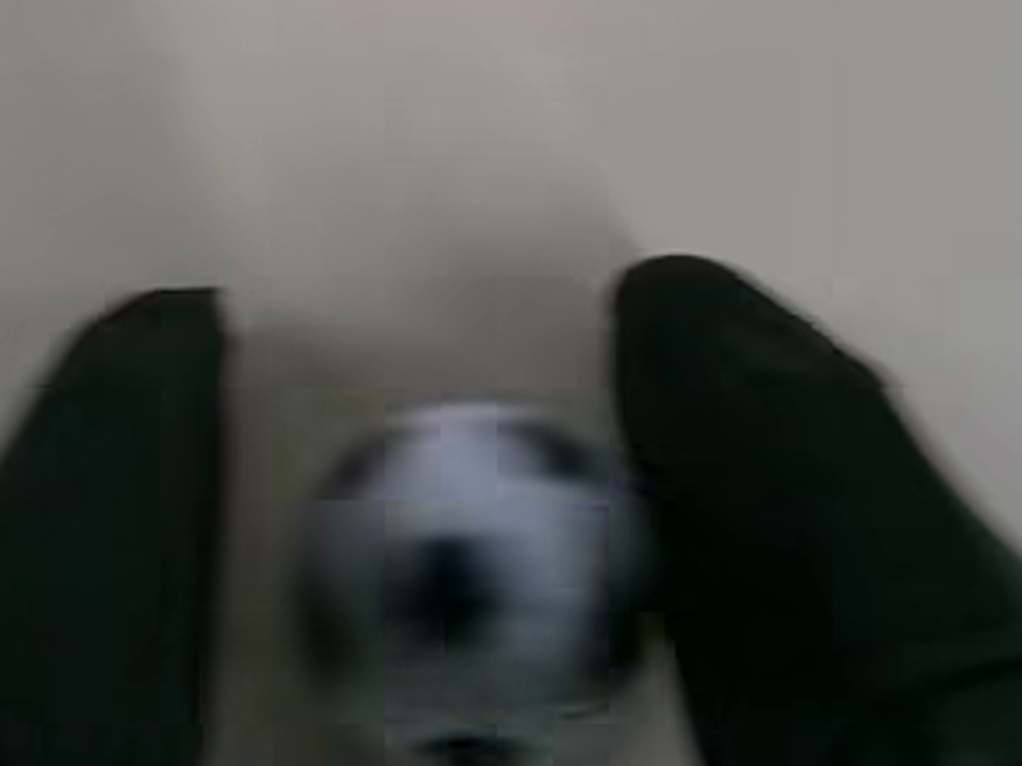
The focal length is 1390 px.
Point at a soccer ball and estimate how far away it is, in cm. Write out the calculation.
Position in the image: (474, 543)
Edges: (299, 591), (645, 591)
Apparent size = 645 − 299 = 346 px
Actual size ≈ 2.0 cm
Depth = focal length × actual size / apparent size = 1390 × 2.0 / 346 = 8.0 cm
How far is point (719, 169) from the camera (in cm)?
11.2
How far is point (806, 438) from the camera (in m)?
0.071
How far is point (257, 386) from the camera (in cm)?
10.5
